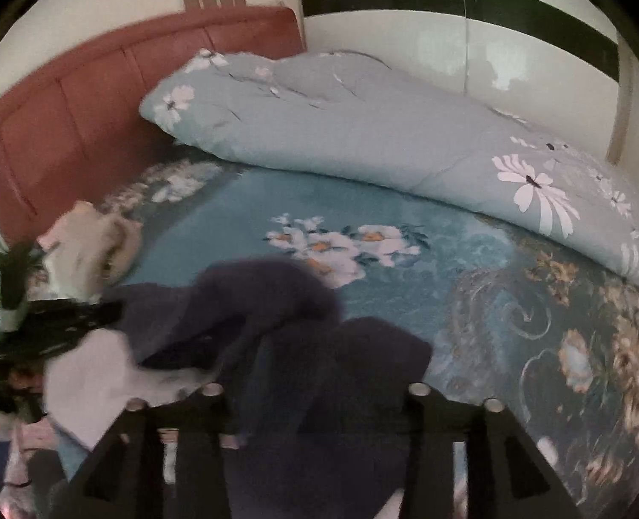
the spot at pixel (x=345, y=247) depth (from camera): 14 in
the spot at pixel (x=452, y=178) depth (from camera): 15 in
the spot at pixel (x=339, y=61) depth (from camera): 36 in
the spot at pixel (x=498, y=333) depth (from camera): 9 in
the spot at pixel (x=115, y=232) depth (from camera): 13 in
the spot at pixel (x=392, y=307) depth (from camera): 11 in
